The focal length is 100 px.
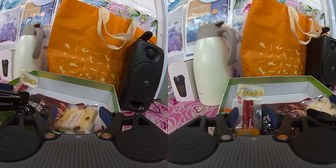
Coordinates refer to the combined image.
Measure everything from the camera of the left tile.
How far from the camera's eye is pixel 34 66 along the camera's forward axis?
1.024 feet

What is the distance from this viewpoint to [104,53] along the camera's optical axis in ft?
1.031

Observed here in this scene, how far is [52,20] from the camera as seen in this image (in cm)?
33.6

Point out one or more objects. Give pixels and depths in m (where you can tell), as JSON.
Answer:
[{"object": "green-rimmed open box", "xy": [115, 95], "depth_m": 0.225}, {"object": "yellow cheese-pattern cake pack", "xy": [78, 119]}]

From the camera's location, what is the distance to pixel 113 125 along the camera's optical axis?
7.0cm

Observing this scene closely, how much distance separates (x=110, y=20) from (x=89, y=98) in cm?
27.8

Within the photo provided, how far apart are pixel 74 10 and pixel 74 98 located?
0.284m

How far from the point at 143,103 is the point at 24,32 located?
490mm

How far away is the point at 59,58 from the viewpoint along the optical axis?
1.007 ft

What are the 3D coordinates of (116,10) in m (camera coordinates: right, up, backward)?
(0.137, 0.300, -0.293)

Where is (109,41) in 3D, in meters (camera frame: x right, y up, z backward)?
(0.081, 0.133, -0.276)

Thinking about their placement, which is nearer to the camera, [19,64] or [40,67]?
[19,64]

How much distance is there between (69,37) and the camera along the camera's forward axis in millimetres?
288

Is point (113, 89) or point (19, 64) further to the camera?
point (19, 64)

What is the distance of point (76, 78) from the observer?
0.292 m

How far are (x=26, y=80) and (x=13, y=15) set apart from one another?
1.539 feet

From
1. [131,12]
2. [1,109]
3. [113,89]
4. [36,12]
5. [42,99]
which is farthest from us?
[36,12]

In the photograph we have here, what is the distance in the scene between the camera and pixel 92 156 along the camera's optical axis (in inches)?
1.54
